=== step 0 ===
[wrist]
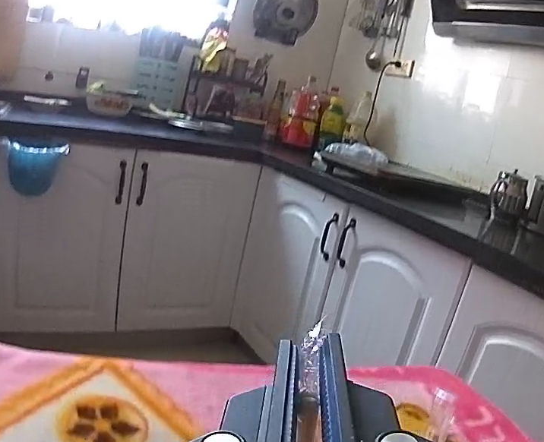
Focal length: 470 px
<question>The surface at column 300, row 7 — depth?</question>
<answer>6.2 feet</answer>
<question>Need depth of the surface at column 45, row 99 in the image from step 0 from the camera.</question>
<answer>5.0 feet</answer>
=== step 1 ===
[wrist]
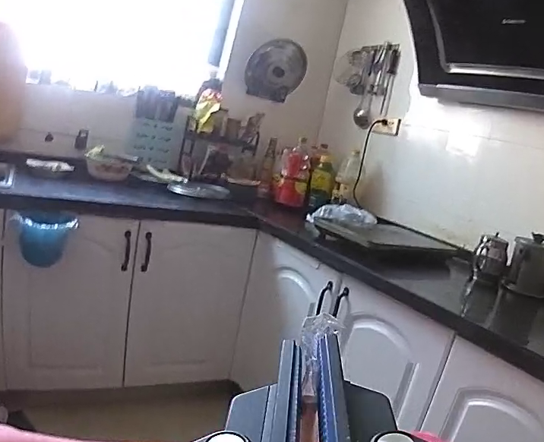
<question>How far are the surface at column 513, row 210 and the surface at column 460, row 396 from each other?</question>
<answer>2.4 feet</answer>
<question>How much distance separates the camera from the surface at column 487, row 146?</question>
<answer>4.8 feet</answer>
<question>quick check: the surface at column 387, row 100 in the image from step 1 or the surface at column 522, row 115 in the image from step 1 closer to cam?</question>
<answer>the surface at column 522, row 115 in the image from step 1</answer>
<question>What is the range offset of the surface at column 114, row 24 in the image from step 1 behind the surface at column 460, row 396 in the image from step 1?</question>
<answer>2.8 feet</answer>
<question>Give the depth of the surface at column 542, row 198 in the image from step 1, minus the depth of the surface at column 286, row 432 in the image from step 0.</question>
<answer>3.9 feet</answer>
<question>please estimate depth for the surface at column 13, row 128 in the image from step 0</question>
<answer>3.5 feet</answer>
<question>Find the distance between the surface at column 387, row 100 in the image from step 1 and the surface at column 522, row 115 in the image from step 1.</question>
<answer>2.1 feet</answer>
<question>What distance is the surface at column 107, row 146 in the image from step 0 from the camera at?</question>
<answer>4.0 feet</answer>
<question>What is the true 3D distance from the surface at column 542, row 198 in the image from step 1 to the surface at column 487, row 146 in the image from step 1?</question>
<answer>0.9 feet</answer>
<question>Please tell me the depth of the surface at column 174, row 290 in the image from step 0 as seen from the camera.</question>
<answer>4.8 feet</answer>
